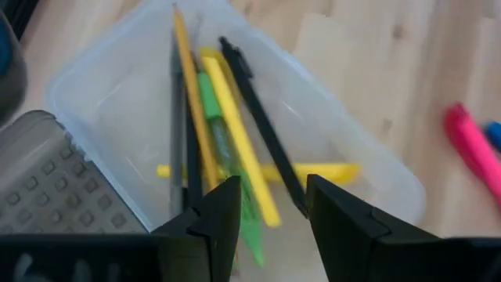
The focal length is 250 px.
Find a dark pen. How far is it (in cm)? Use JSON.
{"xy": [258, 117], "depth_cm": 17.2}
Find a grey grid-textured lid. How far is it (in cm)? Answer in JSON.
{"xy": [47, 188], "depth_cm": 18.9}
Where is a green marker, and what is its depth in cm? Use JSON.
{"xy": [215, 117], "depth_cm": 17.1}
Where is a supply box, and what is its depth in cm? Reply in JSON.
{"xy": [344, 141], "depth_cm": 18.3}
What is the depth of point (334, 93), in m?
0.19
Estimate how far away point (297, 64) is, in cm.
19.6
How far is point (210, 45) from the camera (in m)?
0.20
